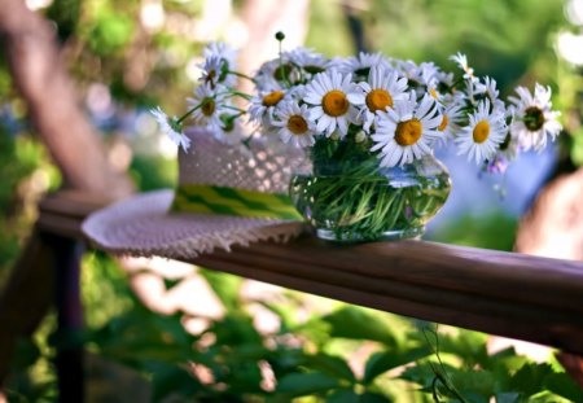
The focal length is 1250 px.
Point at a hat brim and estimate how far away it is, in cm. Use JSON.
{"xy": [175, 230], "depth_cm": 117.9}
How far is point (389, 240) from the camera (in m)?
1.05
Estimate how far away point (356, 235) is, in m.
1.05
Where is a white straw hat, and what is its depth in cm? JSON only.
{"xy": [205, 204], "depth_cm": 122.6}
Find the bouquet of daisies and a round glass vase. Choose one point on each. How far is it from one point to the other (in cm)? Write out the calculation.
Bouquet of daisies: at (367, 126), depth ≈ 98.4 cm
Round glass vase: at (367, 193), depth ≈ 102.7 cm
Offset in the image plane ≈ 5.3 cm
Depth offset = 102.7 − 98.4 = 4.3 cm
Total distance = √(offset in the image plane² + depth offset²) = √(5.3² + 4.3²) = 6.8 cm
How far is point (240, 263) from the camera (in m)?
1.14
